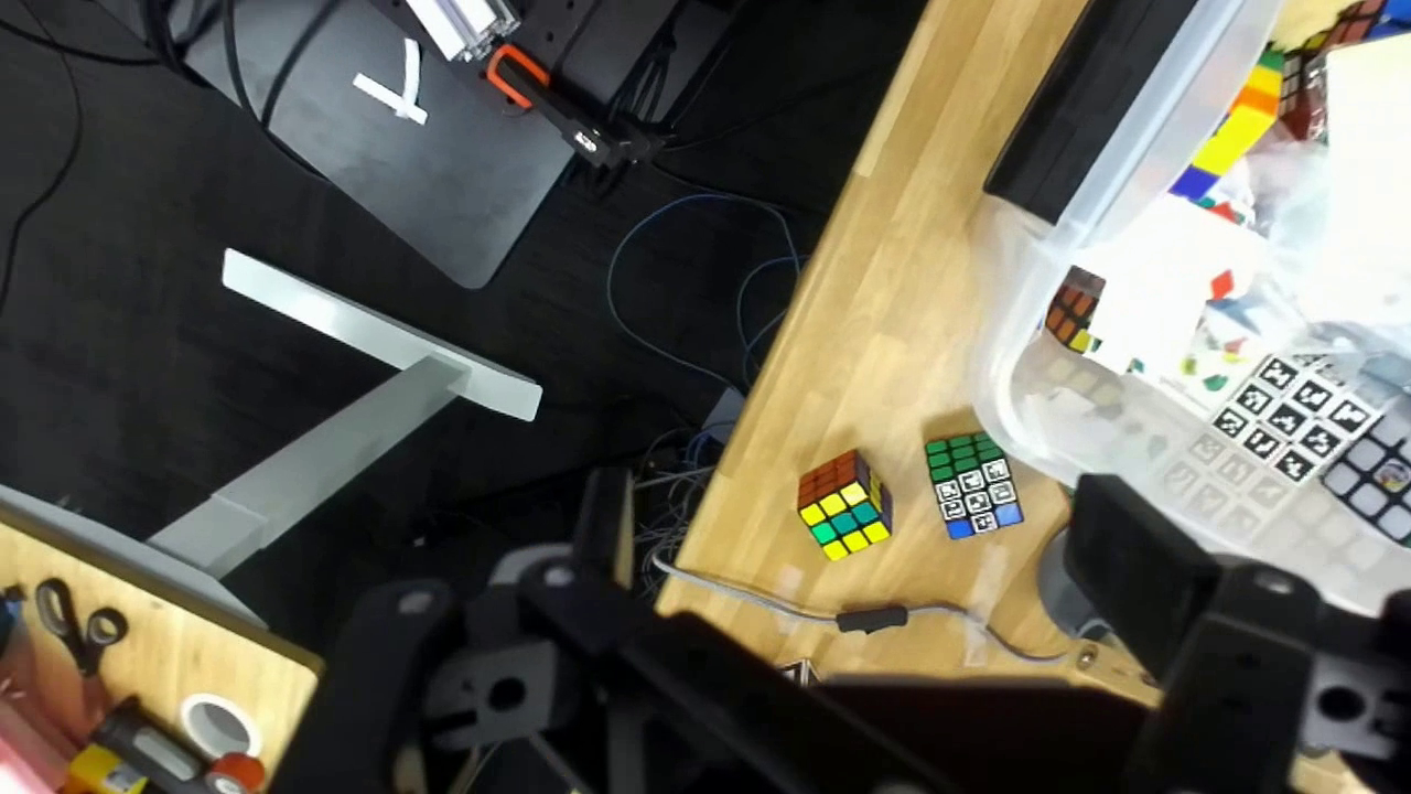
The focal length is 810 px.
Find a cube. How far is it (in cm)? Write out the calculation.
Position in the image: (844, 497)
Endpoints: (822, 465), (868, 546)
Size in the image = √((868 - 822)² + (546 - 465)²) = 93 px
Physical size ≈ 7.3 cm
Depth = focal length × physical size / size in the image = 810 × 7.3 / 93 = 63.6 cm
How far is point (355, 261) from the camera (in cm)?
149.5
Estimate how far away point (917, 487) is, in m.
0.667
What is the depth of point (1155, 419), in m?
0.464
